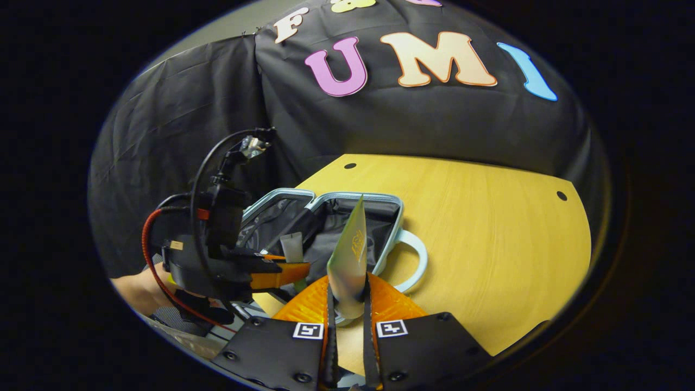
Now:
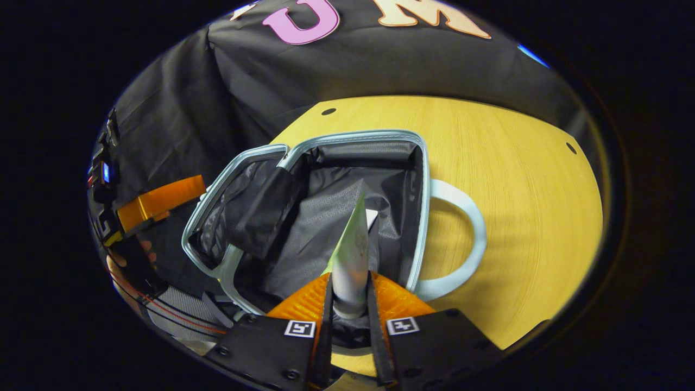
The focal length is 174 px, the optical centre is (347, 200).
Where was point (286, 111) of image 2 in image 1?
[316, 156]
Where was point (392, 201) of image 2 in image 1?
[376, 242]
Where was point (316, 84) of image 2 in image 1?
[343, 137]
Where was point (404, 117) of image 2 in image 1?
[407, 178]
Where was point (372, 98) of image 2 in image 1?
[387, 157]
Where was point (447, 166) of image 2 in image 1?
[424, 221]
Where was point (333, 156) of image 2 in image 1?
[344, 207]
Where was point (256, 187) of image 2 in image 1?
[287, 218]
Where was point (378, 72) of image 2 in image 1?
[393, 135]
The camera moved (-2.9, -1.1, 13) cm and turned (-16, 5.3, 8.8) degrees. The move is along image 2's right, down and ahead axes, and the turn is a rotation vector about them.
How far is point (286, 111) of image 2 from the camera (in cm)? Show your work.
Same point in image 1: (316, 156)
Lens distortion: too large to triangulate
Depth: about 65.5 cm
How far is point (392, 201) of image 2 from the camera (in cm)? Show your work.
Same point in image 1: (376, 242)
Lens distortion: too large to triangulate
Depth: about 24.3 cm
